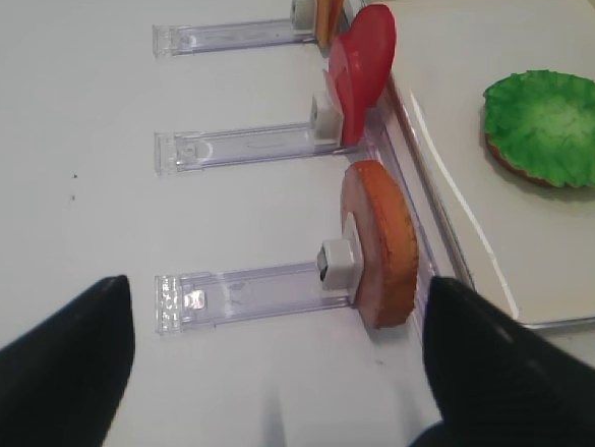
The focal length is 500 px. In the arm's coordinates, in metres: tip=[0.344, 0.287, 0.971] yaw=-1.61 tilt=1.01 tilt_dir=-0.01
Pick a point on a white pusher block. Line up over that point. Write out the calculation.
White pusher block: pixel (337, 260)
Going straight down, the gripper lands at: (290, 437)
Offset right in the picture ≈ 0.031 m
Offset up in the picture ≈ 0.085 m
Picture right, in the arm's axes = (cos(yaw), sin(yaw)) = (cos(-1.61), sin(-1.61)) = (-0.039, -0.999)
Picture up, in the arm's axes = (-sin(yaw), cos(yaw)) = (0.999, -0.039)
Move = offset right × picture right + offset up × picture up = 0.031 × (-0.039, -0.999) + 0.085 × (0.999, -0.039) = (0.084, -0.034) m
Goal = tip + move = (0.344, 0.287) + (0.084, -0.034) = (0.428, 0.253) m
Distance to move = √(0.084² + (-0.034)²) = 0.091 m
Lined up before the move (within 0.02 m)? 0.091 ≥ 0.02, so no
